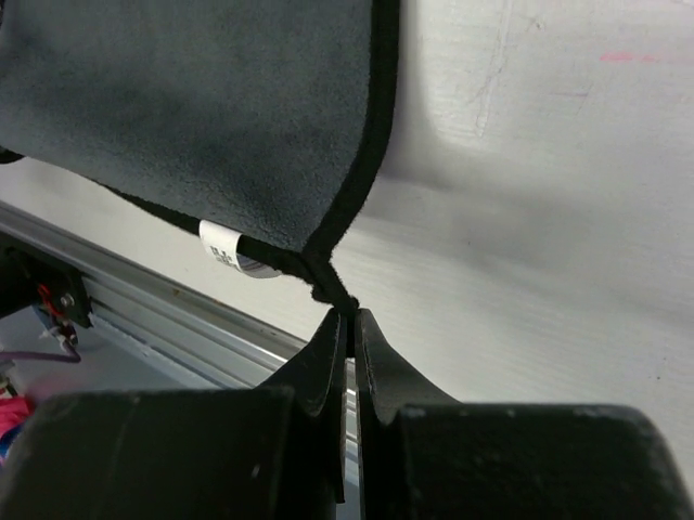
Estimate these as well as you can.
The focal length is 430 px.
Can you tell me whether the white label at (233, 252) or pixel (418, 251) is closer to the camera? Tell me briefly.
the white label at (233, 252)
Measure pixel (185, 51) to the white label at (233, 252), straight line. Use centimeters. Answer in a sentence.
I'd say 11.7cm.
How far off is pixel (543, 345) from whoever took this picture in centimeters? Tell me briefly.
About 18.2cm.
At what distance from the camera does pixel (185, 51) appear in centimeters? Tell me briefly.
20.5cm or so.
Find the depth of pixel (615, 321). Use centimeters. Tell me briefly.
About 16.2cm.
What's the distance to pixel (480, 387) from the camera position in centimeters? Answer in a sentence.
Pixel (480, 387) sits about 21.1cm away.
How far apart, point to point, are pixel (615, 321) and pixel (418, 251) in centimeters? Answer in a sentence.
It comes to 8.3cm.
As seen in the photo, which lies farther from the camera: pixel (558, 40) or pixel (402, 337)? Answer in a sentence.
It would be pixel (402, 337).
